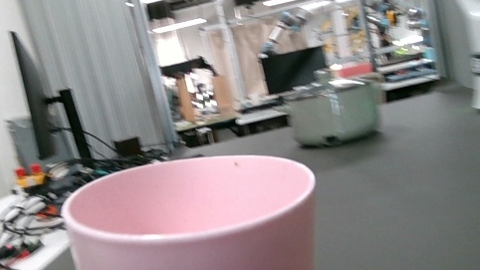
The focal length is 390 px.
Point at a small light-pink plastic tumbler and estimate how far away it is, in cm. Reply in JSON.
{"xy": [196, 263], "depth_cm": 8.2}
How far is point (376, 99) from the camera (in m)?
1.03
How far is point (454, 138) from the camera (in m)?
0.78
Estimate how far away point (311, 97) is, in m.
0.99
